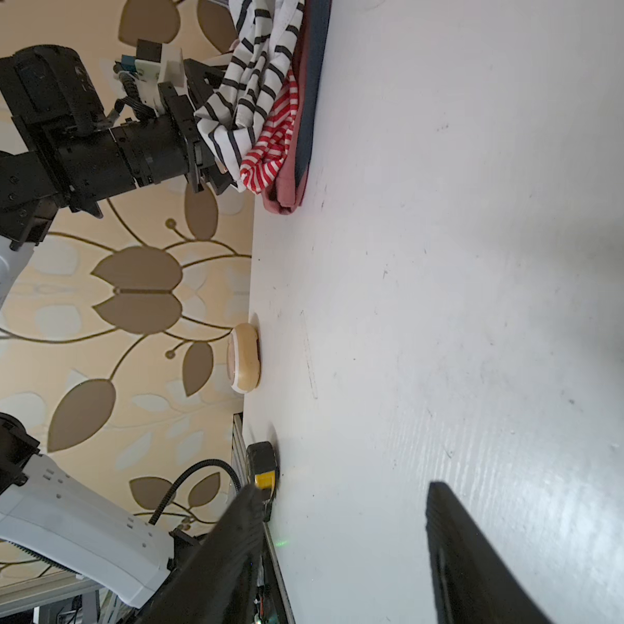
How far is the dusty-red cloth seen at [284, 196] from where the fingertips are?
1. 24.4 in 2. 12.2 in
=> 2. 12.2 in
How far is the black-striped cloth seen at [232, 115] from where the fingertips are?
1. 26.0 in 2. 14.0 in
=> 2. 14.0 in
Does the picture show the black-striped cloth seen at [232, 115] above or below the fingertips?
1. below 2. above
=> 2. above
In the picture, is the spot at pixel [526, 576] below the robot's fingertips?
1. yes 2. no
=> 1. yes
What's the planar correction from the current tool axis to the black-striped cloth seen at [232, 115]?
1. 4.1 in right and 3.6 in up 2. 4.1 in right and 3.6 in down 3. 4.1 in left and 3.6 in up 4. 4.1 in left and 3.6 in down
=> 3. 4.1 in left and 3.6 in up
